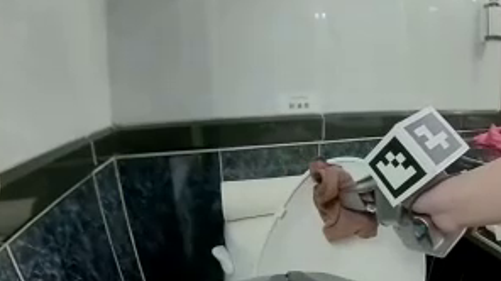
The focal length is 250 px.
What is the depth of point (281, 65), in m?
0.530
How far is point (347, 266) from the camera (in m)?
0.435
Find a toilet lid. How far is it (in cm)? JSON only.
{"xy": [297, 246], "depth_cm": 39.8}
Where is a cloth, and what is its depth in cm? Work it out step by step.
Position in the image: (334, 180)
Edges: (331, 165), (353, 238)
Size in the image = sqrt((353 - 331)**2 + (238 - 165)**2) = 76 px
Physical size ~ 12.1 cm
Distance from the camera = focal length * physical size / size in the image = 250 * 12.1 / 76 = 39.8 cm
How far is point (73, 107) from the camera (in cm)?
32.3
